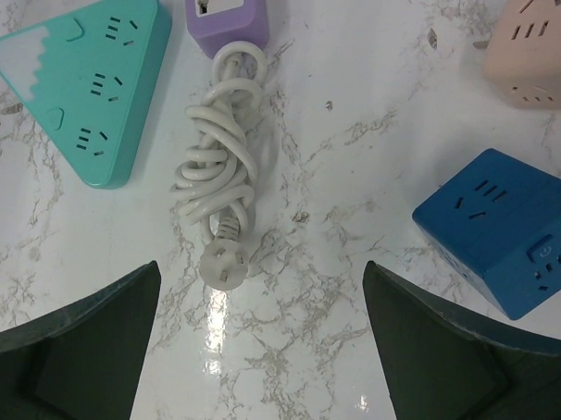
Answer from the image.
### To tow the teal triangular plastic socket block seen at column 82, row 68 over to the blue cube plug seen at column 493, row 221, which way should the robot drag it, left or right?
right

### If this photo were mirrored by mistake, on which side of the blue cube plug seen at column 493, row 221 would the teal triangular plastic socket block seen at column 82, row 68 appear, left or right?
right

